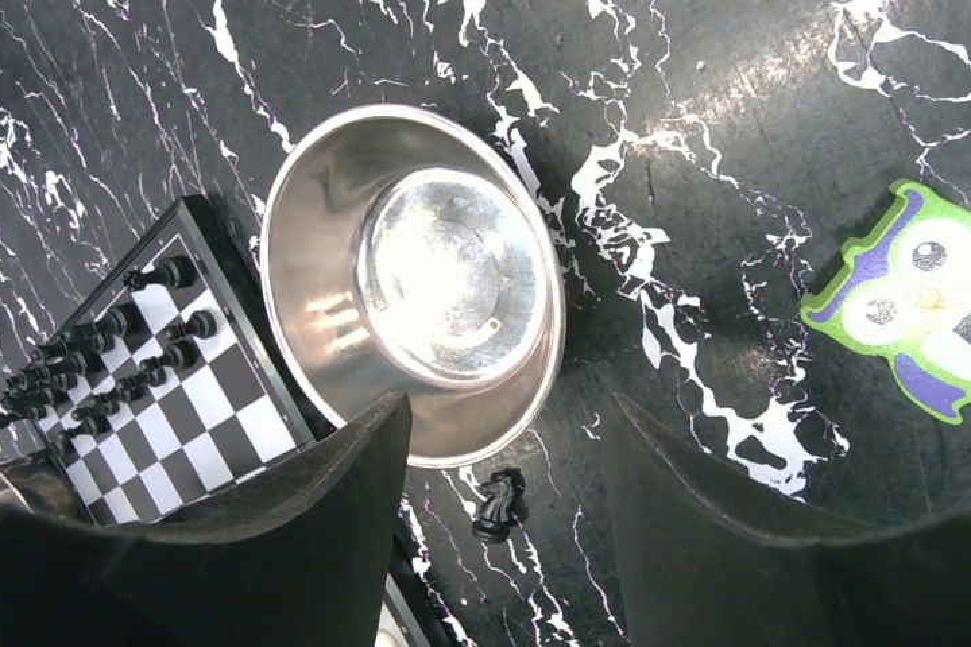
(1) After rotating the image 360 degrees, does the pawn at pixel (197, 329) appear to the left of the green owl toy?
Solution: Yes.
(2) Say the green owl toy is blown leftward. Does it drift toward the edge or the middle of the image?
Solution: The middle.
(3) Suppose scene points in front of the lens get negative z values. Which object's z is the maximum of the two, the pawn or the green owl toy?
Solution: The green owl toy.
(4) Suppose one were moved onto the camera's line of sight to the other, both keeping their distances. Which of the pawn or the green owl toy would do the blocking?
Solution: The green owl toy.
